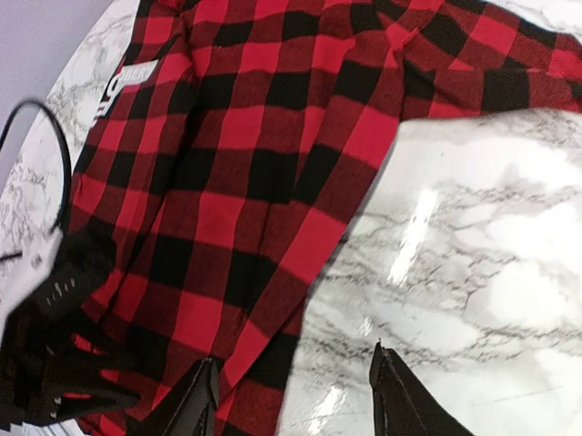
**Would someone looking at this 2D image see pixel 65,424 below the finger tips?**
yes

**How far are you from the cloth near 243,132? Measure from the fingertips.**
19.9 cm

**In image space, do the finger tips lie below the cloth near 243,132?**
yes

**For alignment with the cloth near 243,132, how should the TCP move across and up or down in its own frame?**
3.3 cm left and 4.0 cm up

